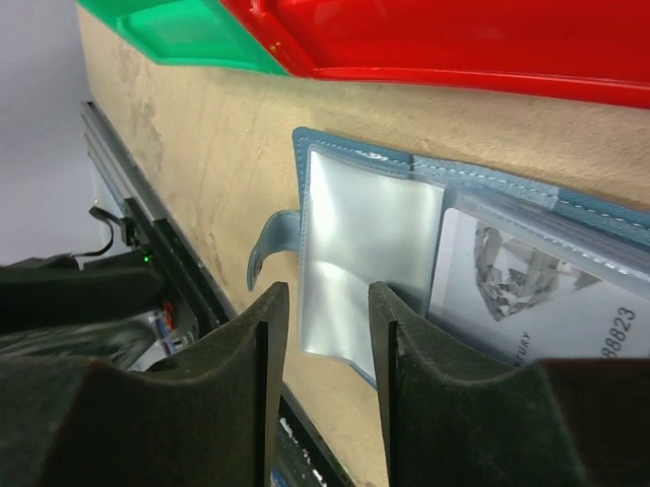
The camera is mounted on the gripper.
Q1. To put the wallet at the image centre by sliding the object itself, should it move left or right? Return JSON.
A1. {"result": "left"}

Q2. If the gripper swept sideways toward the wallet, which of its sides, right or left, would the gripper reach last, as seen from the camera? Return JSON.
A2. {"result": "right"}

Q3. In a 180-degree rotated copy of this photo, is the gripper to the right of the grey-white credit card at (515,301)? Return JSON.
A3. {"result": "yes"}

